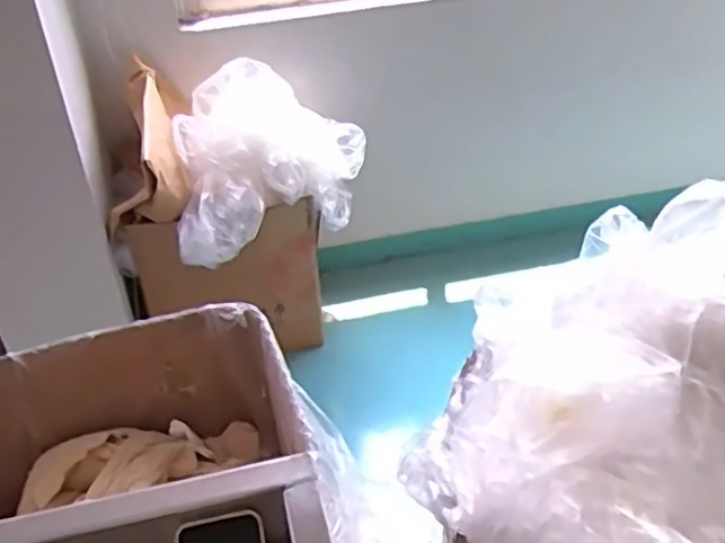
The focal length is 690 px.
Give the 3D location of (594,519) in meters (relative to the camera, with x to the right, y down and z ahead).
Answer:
(0.250, 0.269, 0.791)

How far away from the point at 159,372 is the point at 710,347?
0.788 meters

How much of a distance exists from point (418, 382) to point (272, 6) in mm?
1354

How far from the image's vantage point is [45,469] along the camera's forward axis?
1086 mm

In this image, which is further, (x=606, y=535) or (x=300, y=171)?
(x=300, y=171)

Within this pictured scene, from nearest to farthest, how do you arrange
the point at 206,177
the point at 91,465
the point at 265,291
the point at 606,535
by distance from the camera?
the point at 606,535
the point at 91,465
the point at 206,177
the point at 265,291

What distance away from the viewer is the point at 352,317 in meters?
2.290

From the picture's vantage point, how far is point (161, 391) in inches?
44.36

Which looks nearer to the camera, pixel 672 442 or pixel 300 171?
pixel 672 442

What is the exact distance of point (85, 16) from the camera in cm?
168.3

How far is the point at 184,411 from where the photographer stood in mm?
1169

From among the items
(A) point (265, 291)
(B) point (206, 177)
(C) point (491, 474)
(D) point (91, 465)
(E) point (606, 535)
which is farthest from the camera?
(A) point (265, 291)

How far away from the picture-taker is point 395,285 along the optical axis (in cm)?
250.0

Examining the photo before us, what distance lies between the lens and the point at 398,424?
2.506 metres

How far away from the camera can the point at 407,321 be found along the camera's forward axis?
236.1cm

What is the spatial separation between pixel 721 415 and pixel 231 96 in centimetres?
140.7

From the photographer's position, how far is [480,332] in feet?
3.978

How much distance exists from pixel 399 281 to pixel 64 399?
1.559 meters

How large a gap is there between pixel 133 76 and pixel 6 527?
1.363 m

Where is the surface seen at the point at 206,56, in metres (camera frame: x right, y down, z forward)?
(-0.456, -0.627, 1.961)

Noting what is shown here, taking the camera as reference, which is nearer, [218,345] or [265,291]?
[218,345]

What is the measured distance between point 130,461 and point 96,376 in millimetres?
141

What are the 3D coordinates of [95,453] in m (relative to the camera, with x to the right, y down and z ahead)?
(-0.423, 0.287, 1.085)
